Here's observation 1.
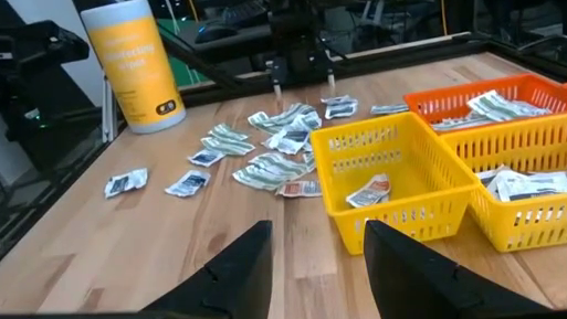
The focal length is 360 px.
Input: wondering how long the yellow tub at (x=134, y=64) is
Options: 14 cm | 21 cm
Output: 21 cm
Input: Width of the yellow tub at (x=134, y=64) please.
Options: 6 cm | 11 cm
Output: 11 cm
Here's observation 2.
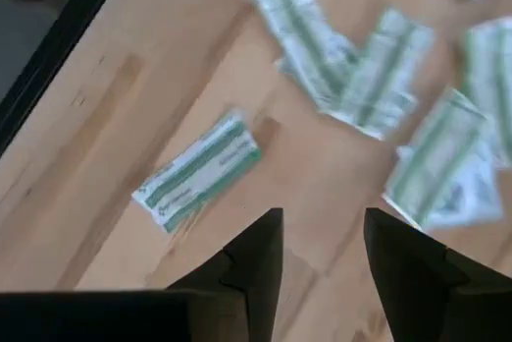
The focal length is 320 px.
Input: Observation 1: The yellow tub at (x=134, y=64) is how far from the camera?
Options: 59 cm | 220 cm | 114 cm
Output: 59 cm
